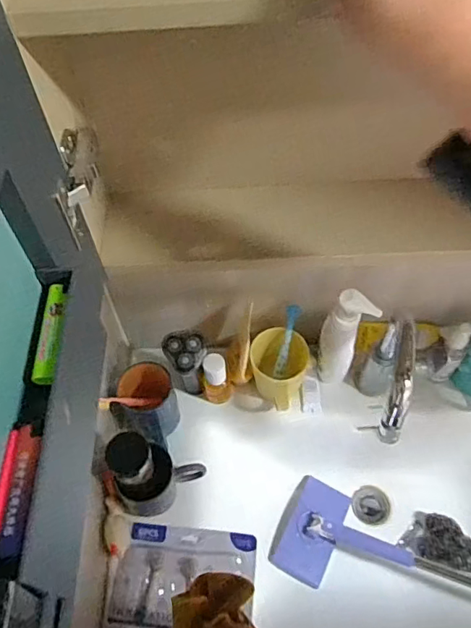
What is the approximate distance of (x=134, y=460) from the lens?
23.70 inches

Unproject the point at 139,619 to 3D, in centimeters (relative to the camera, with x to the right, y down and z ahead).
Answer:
(-12.0, 38.5, 64.5)

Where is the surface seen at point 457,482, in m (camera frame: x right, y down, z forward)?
(0.364, 0.278, 0.865)

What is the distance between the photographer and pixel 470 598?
0.713 metres

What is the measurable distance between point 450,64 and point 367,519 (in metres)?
0.761

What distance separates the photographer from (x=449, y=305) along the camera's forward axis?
795 mm

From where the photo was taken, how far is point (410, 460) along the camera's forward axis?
2.912ft

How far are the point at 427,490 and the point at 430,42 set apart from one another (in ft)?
2.518

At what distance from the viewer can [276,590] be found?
77.6cm

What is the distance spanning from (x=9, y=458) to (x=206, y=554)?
0.463 m

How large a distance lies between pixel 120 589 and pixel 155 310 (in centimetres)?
44.3

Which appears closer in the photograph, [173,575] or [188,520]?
[173,575]

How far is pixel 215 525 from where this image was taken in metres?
0.781

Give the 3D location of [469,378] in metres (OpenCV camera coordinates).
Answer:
(0.362, 0.099, 0.818)

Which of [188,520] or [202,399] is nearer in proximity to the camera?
[188,520]

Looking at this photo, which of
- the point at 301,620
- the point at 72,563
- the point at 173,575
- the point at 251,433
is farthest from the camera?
the point at 251,433

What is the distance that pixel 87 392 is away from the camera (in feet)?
1.265

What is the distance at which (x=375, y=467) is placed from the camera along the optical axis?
895 mm

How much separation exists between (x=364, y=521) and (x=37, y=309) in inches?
27.52

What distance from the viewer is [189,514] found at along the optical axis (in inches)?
29.80

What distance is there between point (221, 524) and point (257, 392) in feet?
0.684

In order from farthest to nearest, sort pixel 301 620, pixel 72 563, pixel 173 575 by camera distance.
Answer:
pixel 301 620
pixel 173 575
pixel 72 563
